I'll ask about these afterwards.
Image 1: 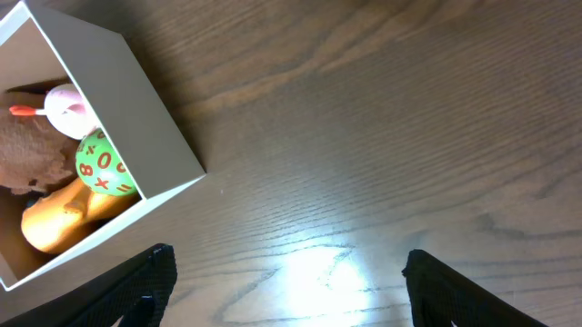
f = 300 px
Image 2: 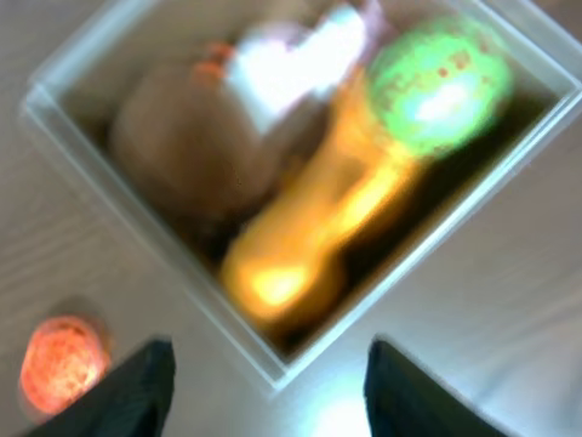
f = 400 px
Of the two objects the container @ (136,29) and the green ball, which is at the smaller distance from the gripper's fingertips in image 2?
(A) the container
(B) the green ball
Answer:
(B) the green ball
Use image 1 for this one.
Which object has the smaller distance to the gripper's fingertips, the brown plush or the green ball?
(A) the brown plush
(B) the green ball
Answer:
(B) the green ball
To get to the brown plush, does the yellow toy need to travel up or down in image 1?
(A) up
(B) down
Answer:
(A) up
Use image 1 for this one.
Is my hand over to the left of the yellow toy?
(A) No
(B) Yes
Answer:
(A) No
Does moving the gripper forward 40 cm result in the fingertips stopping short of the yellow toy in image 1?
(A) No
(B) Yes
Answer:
(A) No
